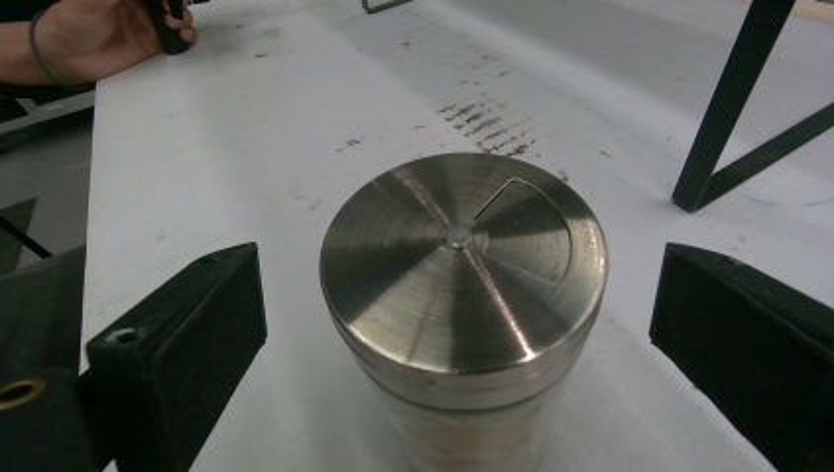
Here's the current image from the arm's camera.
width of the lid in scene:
45 millimeters.
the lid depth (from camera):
72 millimeters.
